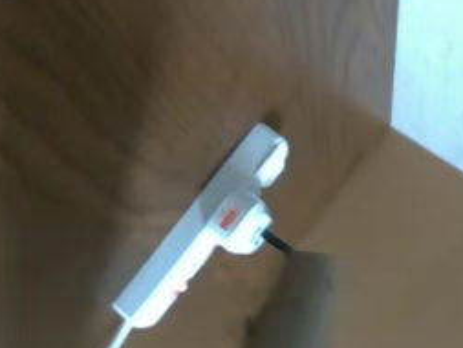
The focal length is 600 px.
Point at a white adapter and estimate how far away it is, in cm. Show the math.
Location: (226, 222)
Edges: (146, 326), (286, 147)
Span in the image = √((286 − 146)² + (326 − 147)²) = 227 px
Actual span ≈ 19.9 cm
Distance from the camera = focal length × actual span / span in the image = 600 × 19.9 / 227 = 52.6 cm
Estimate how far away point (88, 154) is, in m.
0.344
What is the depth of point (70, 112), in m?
0.307
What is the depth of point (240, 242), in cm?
50.8
